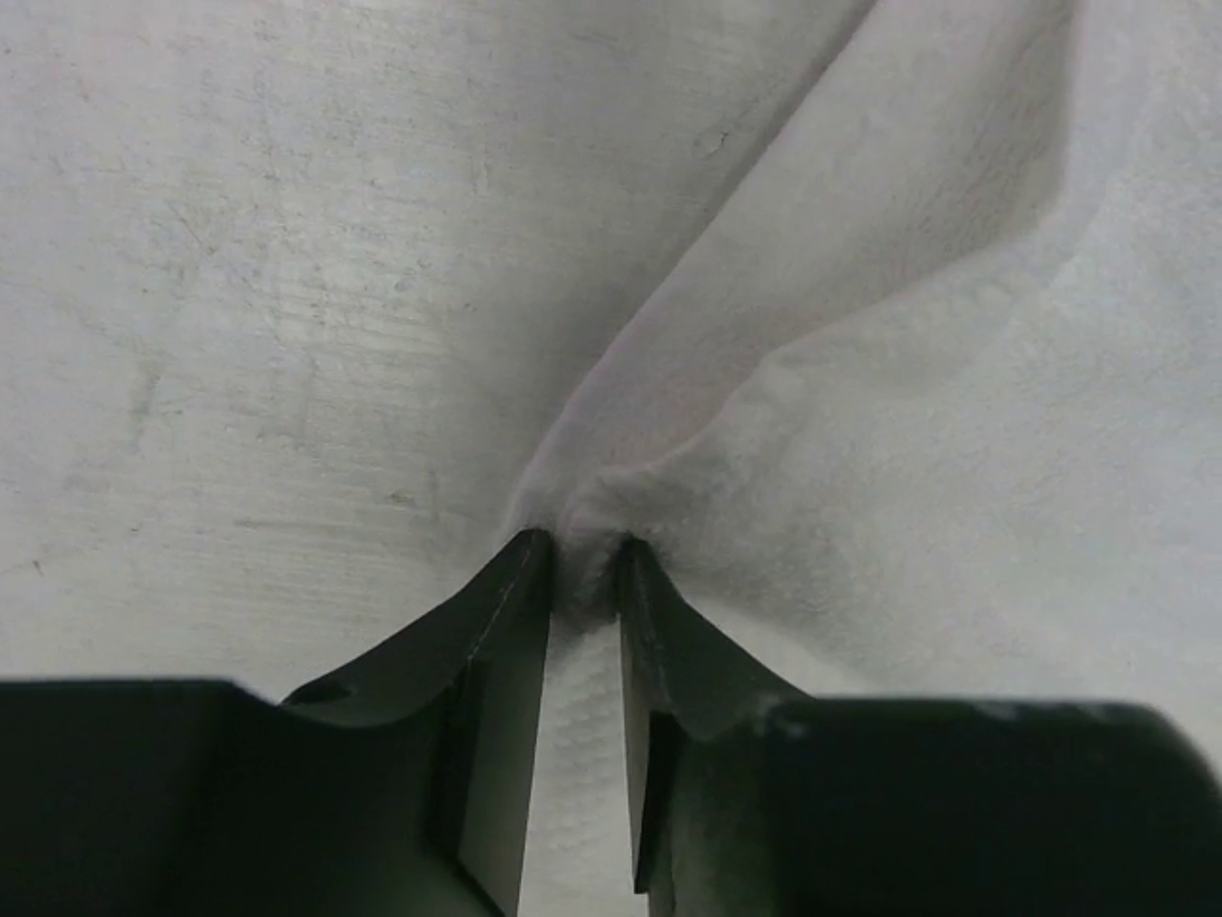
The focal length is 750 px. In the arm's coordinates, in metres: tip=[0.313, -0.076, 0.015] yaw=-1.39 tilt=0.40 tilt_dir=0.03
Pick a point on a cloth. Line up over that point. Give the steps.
Cloth: pixel (905, 421)
Where the gripper would land: (581, 553)
Gap right in the picture: about 0.062 m
Gap up in the picture: about 0.026 m
Picture right, in the arm's axes = (cos(yaw), sin(yaw)) = (cos(-1.39), sin(-1.39)) = (0.180, -0.984)
Picture up, in the arm's axes = (-sin(yaw), cos(yaw)) = (0.984, 0.180)
Move = gap right * picture right + gap up * picture up = 0.062 * (0.180, -0.984) + 0.026 * (0.984, 0.180) = (0.037, -0.056) m
Target = tip + move = (0.313, -0.076) + (0.037, -0.056) = (0.350, -0.132) m
Length of the move = sqrt(0.037^2 + (-0.056)^2) = 0.067 m
Already lined up (within 0.02 m)? 0.067 >= 0.02, so no
